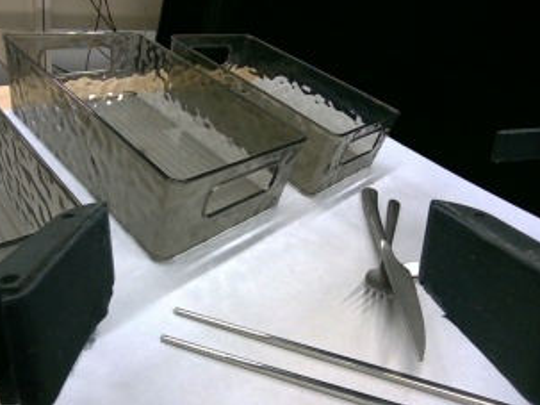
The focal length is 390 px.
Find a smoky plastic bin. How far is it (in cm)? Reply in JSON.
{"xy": [175, 150], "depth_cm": 41.3}
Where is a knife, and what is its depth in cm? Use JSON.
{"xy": [401, 279], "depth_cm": 31.5}
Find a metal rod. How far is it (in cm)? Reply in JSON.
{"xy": [398, 377], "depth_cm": 25.7}
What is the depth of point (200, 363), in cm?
23.3
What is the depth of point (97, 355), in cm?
22.0
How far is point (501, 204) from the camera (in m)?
0.509
